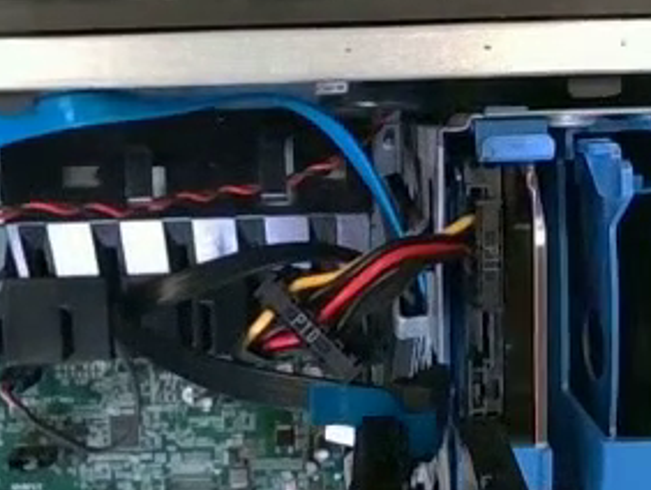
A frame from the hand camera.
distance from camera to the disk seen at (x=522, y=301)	211 millimeters
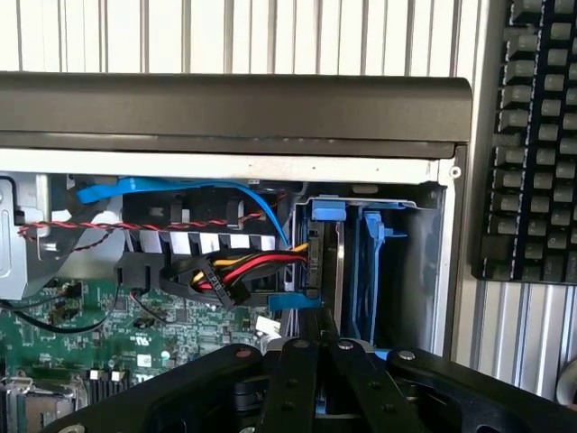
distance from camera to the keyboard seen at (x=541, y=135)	280 millimeters
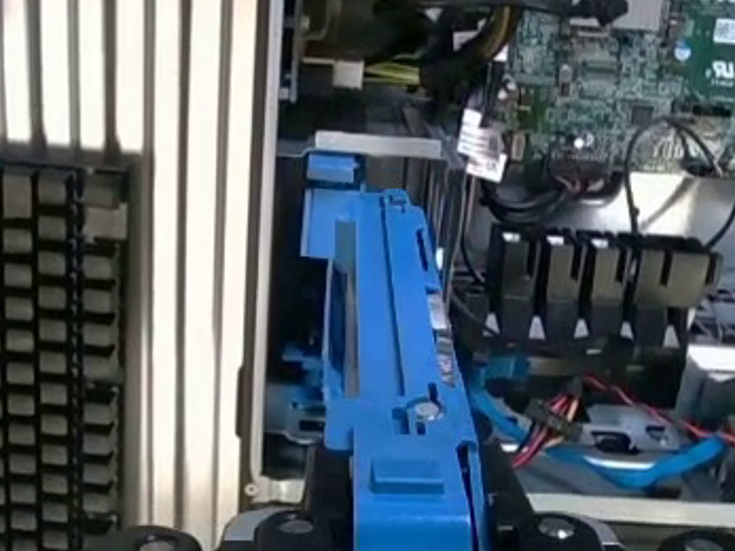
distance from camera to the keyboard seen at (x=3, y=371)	463 millimeters
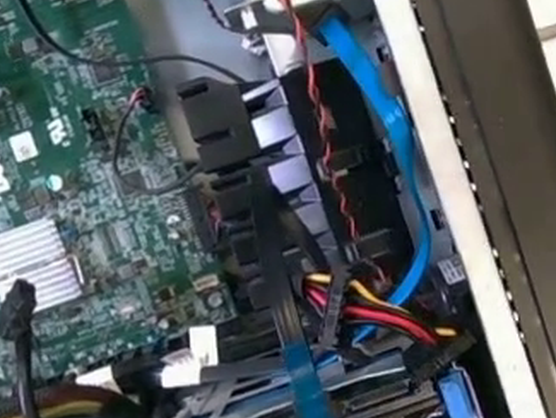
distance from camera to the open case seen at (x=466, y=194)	209 millimeters
